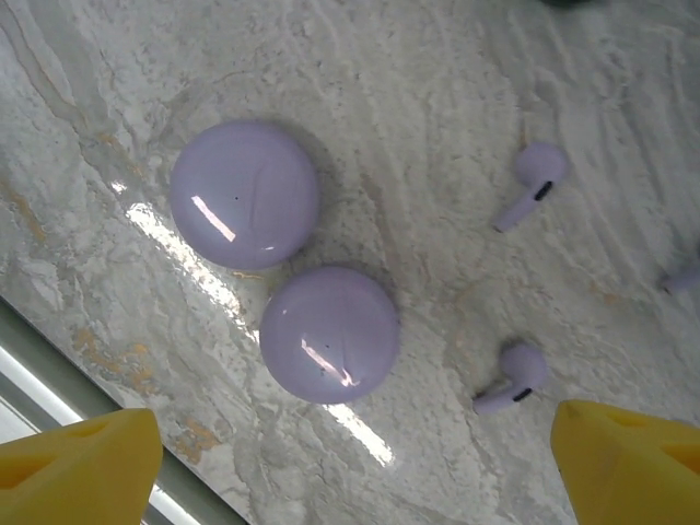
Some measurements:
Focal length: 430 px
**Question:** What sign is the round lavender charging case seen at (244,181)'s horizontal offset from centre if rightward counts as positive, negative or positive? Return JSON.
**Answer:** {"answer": "negative"}

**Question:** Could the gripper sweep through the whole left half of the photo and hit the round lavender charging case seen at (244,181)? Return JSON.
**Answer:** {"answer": "yes"}

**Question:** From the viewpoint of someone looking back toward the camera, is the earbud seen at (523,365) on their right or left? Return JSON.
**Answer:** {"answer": "left"}

